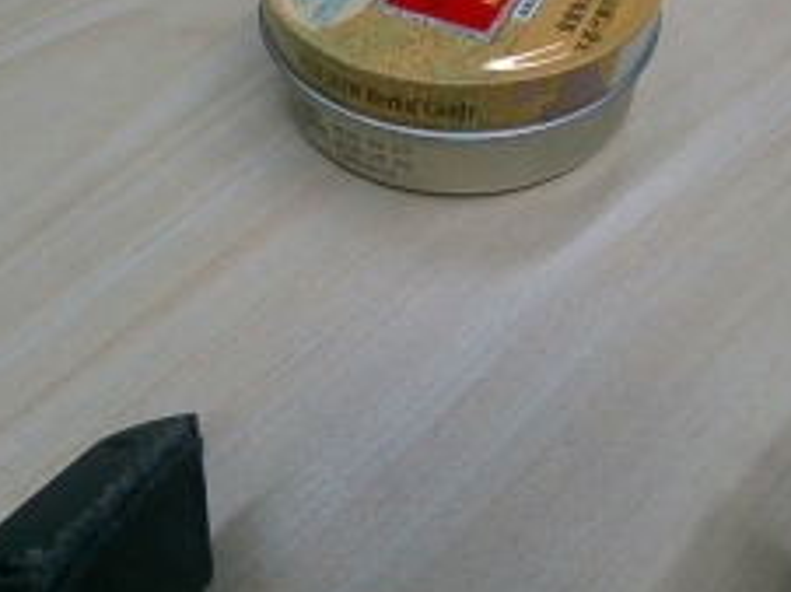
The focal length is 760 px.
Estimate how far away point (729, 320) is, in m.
0.122
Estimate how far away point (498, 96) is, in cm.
11.5
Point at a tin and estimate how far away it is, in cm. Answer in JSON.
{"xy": [460, 78], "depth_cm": 11.4}
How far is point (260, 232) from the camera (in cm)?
13.0
